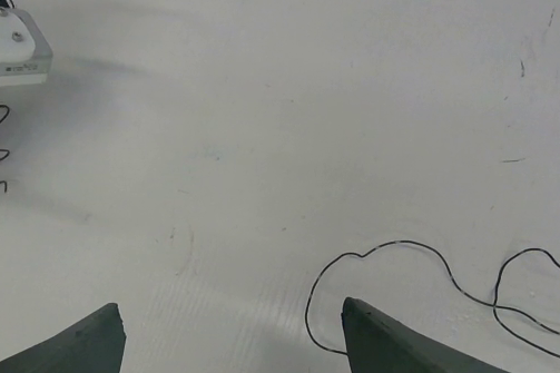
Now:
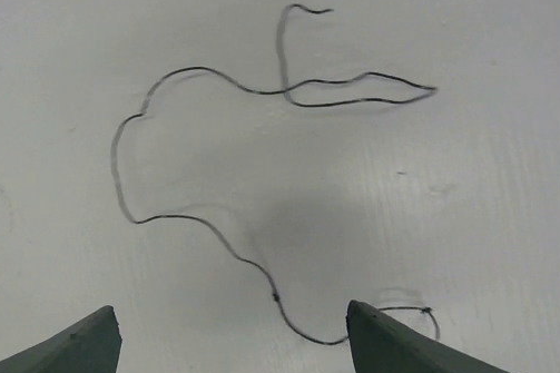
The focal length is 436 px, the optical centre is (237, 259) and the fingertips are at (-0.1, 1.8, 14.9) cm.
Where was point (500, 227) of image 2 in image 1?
out of view
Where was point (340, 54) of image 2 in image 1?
[556, 305]
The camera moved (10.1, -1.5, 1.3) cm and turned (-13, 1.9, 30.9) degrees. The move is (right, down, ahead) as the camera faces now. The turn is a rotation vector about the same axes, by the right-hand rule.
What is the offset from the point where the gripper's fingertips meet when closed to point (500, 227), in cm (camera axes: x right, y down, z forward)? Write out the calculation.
Same point in image 1: out of view, so can't triangulate
Estimated depth: about 25.1 cm
Right of the camera: about 15.3 cm
Down from the camera: about -1.9 cm
From the fingertips = (right, down, depth) - fingertips = (15.3, -1.9, 25.1) - (-0.1, 1.8, 14.9) = (15.4, -3.7, 10.2) cm
Between the fingers? no
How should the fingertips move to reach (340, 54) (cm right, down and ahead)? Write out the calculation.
Same point in image 1: (556, 305)
Lens distortion: small
With the camera's turn undone = (556, 305) rotated by (13, -1.9, -30.9) degrees = (500, 39)
Shift in x = 500 - 340 = 160 px
Pixels from centre = 500 - 237 = 263 px
Depth = (focal length * move right - pixels from centre * move ahead) / shift = (436 * 10.1 - 263 * 1.3) / 160 = (4403.6 - 341.9) / 160 = 4061.7 / 160 = 25.4 cm
Right of the camera: about 6.0 cm
Down from the camera: about -12.1 cm
From the fingertips = (right, down, depth) - fingertips = (6.0, -12.1, 25.4) - (-0.1, 1.8, 14.9) = (6.1, -13.9, 10.5) cm
Between the fingers? no
